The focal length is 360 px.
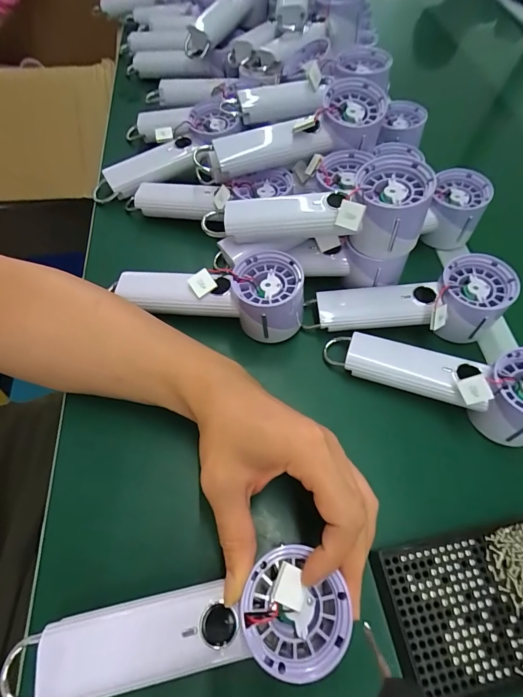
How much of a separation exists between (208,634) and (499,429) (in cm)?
26.5

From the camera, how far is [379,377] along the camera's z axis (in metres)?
0.320

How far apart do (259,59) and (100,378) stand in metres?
0.437

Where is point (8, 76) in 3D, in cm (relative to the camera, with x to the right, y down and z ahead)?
(-45.9, -49.3, 66.1)

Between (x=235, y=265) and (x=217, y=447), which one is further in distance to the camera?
(x=235, y=265)

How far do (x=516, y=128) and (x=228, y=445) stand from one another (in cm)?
120.2

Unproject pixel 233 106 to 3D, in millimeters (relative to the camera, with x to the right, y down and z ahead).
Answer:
(-32, -279, 419)

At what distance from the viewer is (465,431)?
0.324 m

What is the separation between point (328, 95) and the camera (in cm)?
35.5

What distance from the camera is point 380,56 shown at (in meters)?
0.404

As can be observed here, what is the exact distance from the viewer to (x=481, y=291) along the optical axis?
0.332 metres

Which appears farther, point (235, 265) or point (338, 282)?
point (338, 282)

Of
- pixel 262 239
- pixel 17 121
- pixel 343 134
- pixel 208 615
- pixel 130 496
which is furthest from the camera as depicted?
pixel 17 121

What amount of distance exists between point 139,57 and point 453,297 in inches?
22.66

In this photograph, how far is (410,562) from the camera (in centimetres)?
25.8

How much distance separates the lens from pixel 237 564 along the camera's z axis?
0.210 metres

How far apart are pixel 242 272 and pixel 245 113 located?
217mm

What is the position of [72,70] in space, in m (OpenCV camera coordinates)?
(-0.322, -0.474, 0.622)

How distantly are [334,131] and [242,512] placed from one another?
0.362 m

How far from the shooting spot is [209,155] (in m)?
0.386

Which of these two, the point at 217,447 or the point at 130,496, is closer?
the point at 217,447

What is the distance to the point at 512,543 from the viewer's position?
0.865 feet

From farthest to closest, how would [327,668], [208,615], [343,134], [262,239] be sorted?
[343,134] → [262,239] → [208,615] → [327,668]
